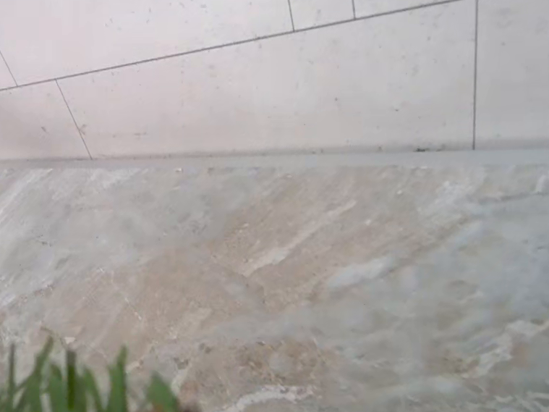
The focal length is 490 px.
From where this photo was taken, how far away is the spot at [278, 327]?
263 mm
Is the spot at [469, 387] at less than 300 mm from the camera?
yes
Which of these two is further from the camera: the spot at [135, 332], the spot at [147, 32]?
the spot at [147, 32]
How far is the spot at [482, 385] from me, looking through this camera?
224 mm
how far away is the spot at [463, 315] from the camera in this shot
250 mm
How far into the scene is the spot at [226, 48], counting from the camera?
371 mm
